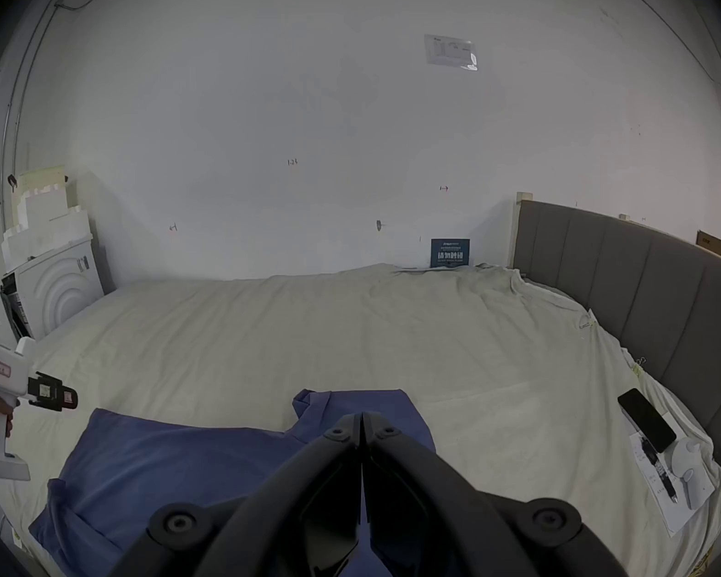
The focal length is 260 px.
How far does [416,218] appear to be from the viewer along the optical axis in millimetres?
1053

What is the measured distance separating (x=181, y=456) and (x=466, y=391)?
476mm

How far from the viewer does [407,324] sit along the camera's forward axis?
2.036 feet

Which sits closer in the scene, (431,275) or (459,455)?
(459,455)

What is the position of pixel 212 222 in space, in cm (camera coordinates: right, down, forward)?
(-67.3, -30.6, 105.2)

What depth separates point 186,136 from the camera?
0.90 metres

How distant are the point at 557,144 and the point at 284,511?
1.48m

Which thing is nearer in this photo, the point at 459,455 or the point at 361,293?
the point at 459,455

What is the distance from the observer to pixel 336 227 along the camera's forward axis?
1068 millimetres

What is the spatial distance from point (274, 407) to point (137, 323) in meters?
0.67

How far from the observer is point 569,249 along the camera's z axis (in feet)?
2.06

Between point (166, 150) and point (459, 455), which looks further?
point (166, 150)

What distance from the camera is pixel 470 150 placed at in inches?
37.01

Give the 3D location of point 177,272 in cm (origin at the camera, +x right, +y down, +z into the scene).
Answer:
(-94.4, -9.6, 113.2)

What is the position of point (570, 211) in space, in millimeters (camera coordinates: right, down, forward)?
(651, -252, 617)

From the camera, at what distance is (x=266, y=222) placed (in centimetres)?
105.8

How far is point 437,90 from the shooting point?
85.1cm

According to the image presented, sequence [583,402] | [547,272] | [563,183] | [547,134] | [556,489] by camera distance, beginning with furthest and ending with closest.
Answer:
[563,183] → [547,134] → [547,272] → [583,402] → [556,489]

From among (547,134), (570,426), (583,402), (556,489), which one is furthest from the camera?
(547,134)

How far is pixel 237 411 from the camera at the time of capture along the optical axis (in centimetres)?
37.8

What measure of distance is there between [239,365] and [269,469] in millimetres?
261

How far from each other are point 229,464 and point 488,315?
65.2cm

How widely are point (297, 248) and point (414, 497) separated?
43.53 inches
